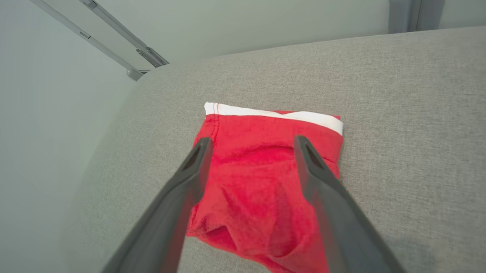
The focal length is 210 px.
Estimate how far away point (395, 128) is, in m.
0.205
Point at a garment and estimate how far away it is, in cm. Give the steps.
Location: (254, 177)
Edges: (257, 262), (271, 110)
Size in pixels = √((271 − 257)² + (262 − 110)²) = 153 px
Actual size ≈ 13.9 cm
Depth = focal length × actual size / size in pixels = 210 × 13.9 / 153 = 19.1 cm
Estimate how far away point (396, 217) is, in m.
0.171
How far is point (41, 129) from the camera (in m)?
0.683
